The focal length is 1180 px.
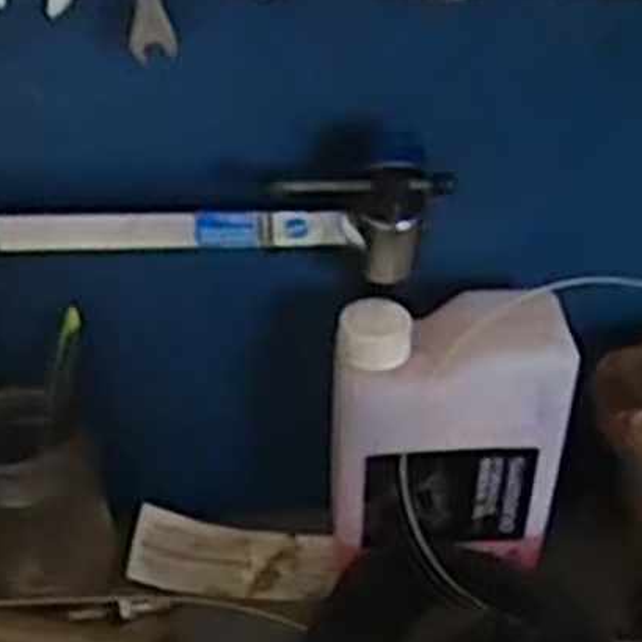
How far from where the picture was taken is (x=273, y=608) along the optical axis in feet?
2.247

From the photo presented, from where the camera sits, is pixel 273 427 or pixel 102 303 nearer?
pixel 102 303

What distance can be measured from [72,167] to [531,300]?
245 millimetres

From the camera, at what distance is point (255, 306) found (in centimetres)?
64.2

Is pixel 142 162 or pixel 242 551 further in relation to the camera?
pixel 242 551

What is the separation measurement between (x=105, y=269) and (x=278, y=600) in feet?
0.726

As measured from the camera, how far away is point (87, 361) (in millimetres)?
651

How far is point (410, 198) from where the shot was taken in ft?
1.936

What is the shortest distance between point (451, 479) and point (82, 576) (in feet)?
0.716

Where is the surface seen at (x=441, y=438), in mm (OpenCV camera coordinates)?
(63, 62, 612)

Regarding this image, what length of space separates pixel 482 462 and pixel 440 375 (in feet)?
0.230

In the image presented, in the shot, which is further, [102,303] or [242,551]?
[242,551]

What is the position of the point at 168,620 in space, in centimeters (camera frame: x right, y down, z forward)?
(-8.6, 17.0, 65.7)

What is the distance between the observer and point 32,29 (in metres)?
0.561

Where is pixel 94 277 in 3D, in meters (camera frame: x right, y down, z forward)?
(-0.116, -0.021, 0.622)

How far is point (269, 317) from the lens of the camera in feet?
2.126

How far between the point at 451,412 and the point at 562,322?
76 mm

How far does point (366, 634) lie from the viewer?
0.635 metres

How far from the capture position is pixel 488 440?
0.629 m

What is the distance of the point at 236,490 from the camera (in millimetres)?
718

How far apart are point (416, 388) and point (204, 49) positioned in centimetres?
19.4
